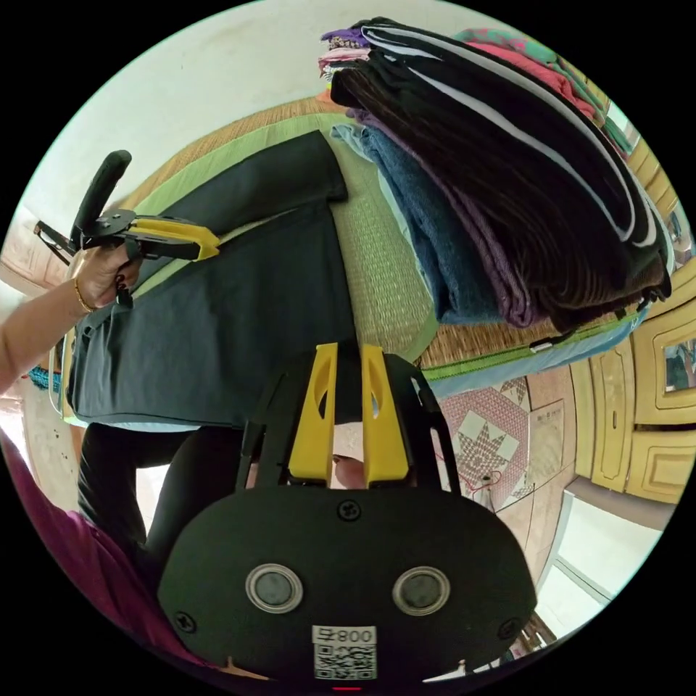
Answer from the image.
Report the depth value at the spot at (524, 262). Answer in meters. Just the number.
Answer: 0.144
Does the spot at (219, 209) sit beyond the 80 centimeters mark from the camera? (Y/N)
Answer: N
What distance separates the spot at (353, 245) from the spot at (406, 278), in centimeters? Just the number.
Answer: 9.0
